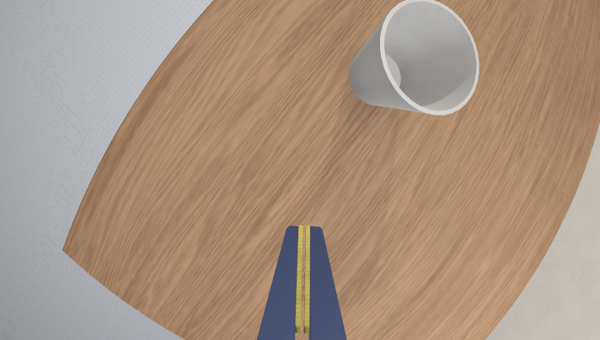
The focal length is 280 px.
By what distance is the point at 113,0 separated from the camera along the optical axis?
0.98m

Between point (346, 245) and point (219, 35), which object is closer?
point (219, 35)

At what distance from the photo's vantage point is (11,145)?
99.5cm

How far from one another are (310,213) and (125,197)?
19.3 cm

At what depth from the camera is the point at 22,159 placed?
1.02m

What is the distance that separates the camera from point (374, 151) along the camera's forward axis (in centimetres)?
28.1

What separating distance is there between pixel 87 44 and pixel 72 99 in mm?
278

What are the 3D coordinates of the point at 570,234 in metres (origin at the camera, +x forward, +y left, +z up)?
(0.366, -0.530, -0.135)

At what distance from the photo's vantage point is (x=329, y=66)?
10.29 inches

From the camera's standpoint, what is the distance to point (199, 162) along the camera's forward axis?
259 mm

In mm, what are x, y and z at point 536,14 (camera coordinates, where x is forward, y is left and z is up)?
(287, -375, 242)

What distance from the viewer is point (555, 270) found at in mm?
358

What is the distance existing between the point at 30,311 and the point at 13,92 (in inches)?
56.46

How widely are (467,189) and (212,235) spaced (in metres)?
0.30

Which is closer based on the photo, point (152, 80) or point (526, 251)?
point (152, 80)

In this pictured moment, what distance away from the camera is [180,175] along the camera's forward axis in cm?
25.9
